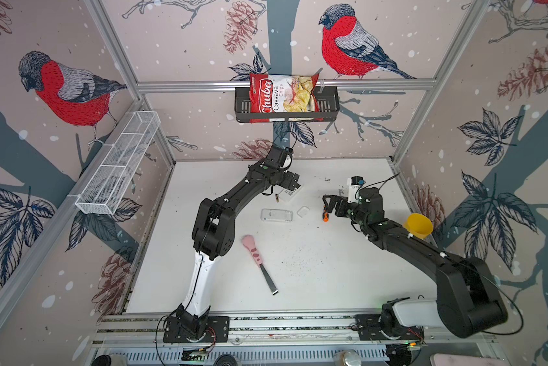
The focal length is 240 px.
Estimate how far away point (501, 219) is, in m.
0.692
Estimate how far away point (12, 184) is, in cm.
52.4
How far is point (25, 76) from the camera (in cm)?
55.1
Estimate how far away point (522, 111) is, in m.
0.625
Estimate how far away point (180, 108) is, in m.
1.059
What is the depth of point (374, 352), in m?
0.705
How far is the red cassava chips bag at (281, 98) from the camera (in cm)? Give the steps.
Physical span ≈ 25.0 cm
Opposite edges: (248, 98), (314, 98)
Span in the image = 314 - 248 = 66 px
Distance = focal length * physical span / span in the image = 240 * 25.0 / 66 = 90.9 cm
